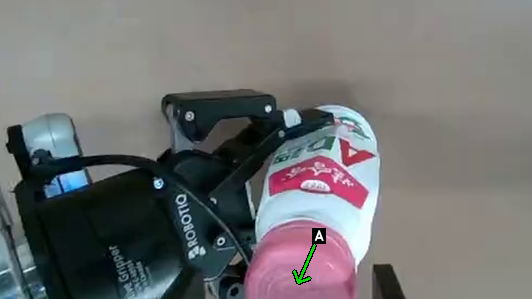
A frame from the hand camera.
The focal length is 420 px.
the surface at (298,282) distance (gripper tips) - 11 mm
